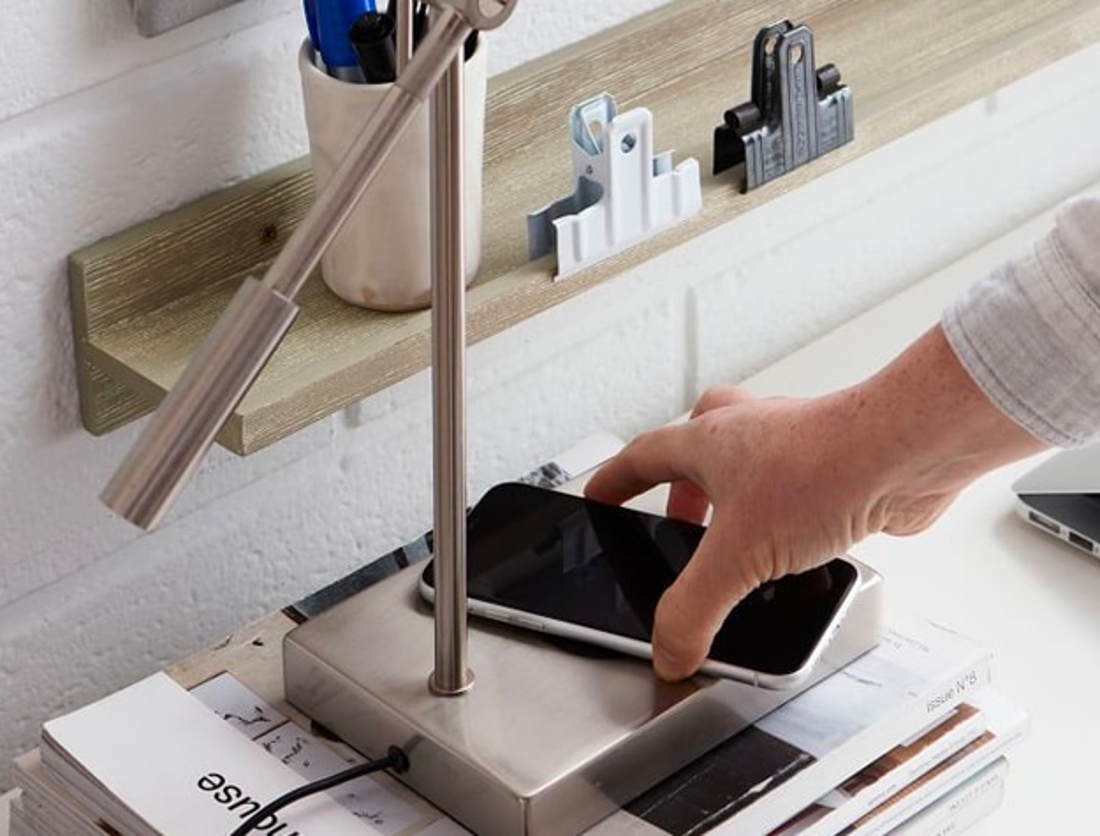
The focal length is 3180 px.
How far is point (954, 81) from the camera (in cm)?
128.8
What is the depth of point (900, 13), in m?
1.355
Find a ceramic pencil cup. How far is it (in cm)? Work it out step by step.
Position in the image: (393, 192)
Edge pixels: (386, 87), (393, 308)
Span in the image = √((393 - 386)² + (308 - 87)²) = 221 px
True span ≈ 7.8 cm
Depth = focal length × true span / span in the image = 3180 × 7.8 / 221 = 112.2 cm
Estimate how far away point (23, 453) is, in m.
1.139
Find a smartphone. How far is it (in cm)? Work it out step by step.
Position in the image: (630, 578)
Edge pixels: (430, 564), (835, 630)
Span in the image = √((835 - 430)² + (630 - 564)²) = 410 px
True span ≈ 14.5 cm
Depth = focal length × true span / span in the image = 3180 × 14.5 / 410 = 112.5 cm
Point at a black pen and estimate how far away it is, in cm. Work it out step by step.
Position in the image: (375, 46)
Edge pixels: (368, 13), (382, 83)
Span in the image = √((382 - 368)² + (83 - 13)²) = 71 px
True span ≈ 2.4 cm
Depth = focal length × true span / span in the image = 3180 × 2.4 / 71 = 107.5 cm
